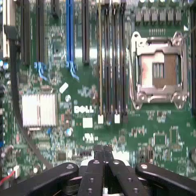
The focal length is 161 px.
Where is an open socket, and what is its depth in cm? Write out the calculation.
Pixel: (159, 71)
Edges: (158, 37), (159, 102)
Size in the image = √((159 − 158)² + (102 − 37)²) = 65 px
True size ≈ 8.6 cm
Distance = focal length × true size ÷ size in the image = 161 × 8.6 ÷ 65 = 21.3 cm
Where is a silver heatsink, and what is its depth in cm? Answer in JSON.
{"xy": [38, 110], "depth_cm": 21.6}
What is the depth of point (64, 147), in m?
0.22
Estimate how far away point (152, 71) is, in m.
0.21
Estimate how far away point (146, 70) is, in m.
0.21
